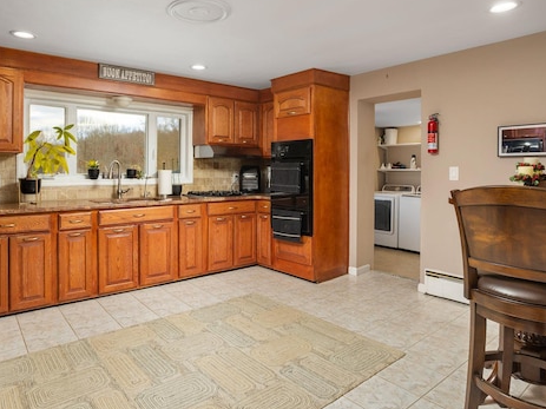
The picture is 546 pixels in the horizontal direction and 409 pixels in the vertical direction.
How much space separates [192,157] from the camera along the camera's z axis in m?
5.01

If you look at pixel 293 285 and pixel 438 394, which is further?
pixel 293 285

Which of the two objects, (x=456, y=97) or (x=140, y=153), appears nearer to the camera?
(x=456, y=97)

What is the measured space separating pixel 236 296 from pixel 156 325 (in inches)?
37.8

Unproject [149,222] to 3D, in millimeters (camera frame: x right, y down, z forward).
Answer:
(-1311, 186, 3823)

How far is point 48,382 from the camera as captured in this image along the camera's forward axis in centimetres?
209

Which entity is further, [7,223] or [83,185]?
[83,185]

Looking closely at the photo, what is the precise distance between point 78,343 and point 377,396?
2023mm

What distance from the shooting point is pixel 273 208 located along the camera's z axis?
458 cm

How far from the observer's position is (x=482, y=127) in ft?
11.6

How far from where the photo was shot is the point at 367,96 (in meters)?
4.36

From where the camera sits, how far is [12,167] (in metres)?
3.51

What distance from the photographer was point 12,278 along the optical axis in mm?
2996

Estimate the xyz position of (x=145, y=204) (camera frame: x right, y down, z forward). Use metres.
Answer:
(-1.33, 0.00, 3.76)

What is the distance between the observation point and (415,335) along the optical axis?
2951 millimetres

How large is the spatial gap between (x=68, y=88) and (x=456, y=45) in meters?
3.73

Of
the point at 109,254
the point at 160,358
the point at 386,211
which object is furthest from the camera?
the point at 386,211

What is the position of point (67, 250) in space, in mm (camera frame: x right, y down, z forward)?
(-1903, 427, 3298)

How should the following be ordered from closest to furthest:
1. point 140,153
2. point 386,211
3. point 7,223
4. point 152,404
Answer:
1. point 152,404
2. point 7,223
3. point 140,153
4. point 386,211

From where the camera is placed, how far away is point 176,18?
2.67 m

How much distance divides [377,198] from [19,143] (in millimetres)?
5218

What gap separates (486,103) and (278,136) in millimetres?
2105

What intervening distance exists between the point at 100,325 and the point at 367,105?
374 centimetres
